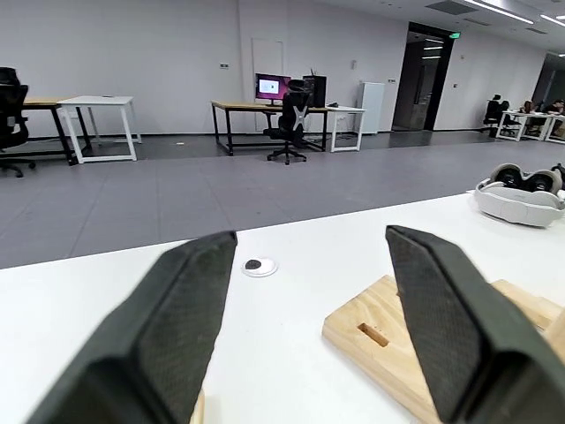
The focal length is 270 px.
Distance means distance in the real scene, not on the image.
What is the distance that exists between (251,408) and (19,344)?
10.56 inches

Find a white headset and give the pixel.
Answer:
(521, 189)

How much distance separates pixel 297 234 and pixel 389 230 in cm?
45.5

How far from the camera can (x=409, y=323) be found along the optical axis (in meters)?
0.084

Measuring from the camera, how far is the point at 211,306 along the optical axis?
8.0 centimetres

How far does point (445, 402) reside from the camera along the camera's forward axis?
6.4cm

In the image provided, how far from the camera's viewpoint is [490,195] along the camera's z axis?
688 mm

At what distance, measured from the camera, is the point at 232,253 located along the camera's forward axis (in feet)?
0.316

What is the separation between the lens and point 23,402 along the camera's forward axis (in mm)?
237

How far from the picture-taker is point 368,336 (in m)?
0.313

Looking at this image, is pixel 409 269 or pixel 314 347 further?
pixel 314 347

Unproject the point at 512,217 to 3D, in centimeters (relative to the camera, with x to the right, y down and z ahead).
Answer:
(52.1, -1.8, 65.3)

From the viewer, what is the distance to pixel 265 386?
0.268m

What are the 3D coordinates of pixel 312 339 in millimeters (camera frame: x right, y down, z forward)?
(17, 138, 321)

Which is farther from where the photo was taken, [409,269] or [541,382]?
[409,269]

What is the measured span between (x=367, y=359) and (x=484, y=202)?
24.69 inches

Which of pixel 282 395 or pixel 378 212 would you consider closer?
pixel 282 395

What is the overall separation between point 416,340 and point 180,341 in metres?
0.065
